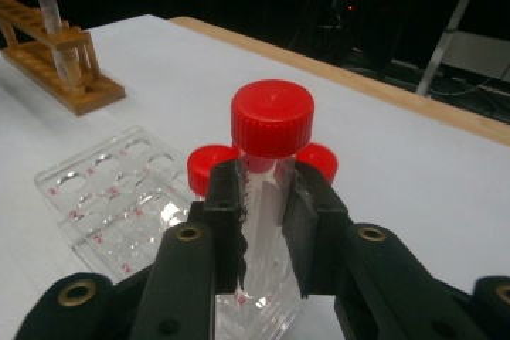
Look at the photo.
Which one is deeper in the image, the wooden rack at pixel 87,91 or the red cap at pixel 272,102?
The wooden rack
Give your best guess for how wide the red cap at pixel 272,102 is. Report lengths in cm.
Around 1.6 centimetres
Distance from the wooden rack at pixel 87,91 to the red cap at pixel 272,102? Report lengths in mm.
Around 374 millimetres
